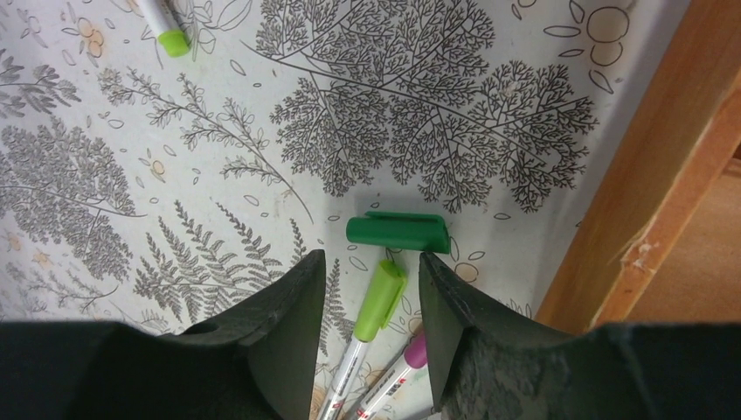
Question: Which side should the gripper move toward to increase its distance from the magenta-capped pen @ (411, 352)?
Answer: left

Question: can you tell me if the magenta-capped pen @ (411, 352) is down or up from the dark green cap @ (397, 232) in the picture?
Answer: down

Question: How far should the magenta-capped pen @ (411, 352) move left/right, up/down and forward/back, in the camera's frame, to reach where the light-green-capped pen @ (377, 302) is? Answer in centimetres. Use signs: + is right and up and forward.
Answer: (-1.5, +2.4, -0.6)

